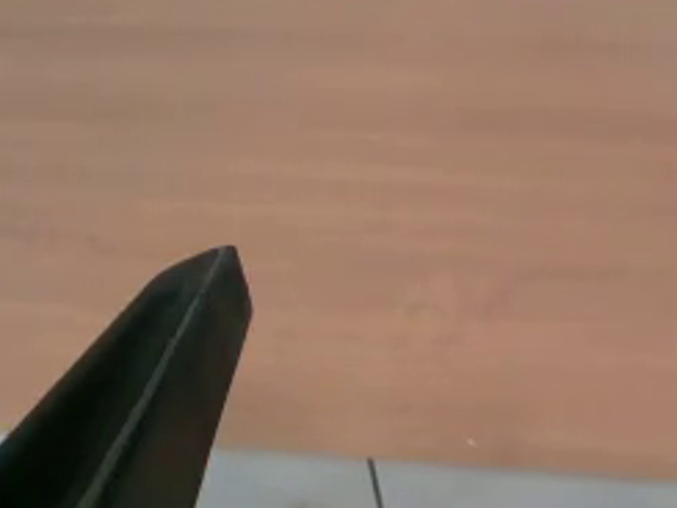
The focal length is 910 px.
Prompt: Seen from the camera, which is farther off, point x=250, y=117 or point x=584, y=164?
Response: point x=250, y=117

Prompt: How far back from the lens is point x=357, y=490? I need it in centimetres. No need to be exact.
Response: 43

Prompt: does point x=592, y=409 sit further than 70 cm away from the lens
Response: No

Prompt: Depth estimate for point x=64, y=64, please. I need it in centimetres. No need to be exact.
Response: 70

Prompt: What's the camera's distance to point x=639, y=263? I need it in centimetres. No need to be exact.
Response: 45

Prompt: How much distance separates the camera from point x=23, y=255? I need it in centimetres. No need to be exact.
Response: 53

